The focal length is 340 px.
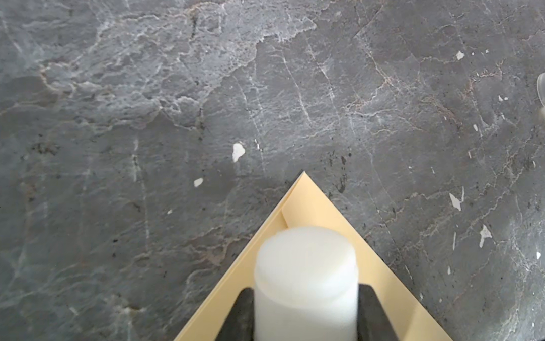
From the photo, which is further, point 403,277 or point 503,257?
point 503,257

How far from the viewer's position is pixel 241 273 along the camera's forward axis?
0.12 m

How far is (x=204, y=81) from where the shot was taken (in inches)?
4.67

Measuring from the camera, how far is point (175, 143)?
0.12 meters

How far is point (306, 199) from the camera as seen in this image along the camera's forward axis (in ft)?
0.43

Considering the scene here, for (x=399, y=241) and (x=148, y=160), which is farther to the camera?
(x=399, y=241)

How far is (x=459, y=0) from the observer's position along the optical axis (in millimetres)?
176

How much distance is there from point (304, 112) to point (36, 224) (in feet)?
0.29

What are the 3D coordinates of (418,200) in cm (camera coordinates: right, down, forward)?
(6.8, 1.2, 15.2)

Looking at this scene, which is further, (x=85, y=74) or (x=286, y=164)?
(x=286, y=164)

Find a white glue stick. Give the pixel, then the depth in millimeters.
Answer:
[304, 303], 68 millimeters

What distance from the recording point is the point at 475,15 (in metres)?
0.18

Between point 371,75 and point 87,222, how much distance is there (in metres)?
0.12

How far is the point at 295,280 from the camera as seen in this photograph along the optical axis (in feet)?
0.23

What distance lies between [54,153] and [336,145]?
3.73 inches

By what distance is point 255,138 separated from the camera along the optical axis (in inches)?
4.90

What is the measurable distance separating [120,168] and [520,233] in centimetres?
19.7

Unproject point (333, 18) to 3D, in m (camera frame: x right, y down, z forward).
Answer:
(0.028, -0.064, 0.141)
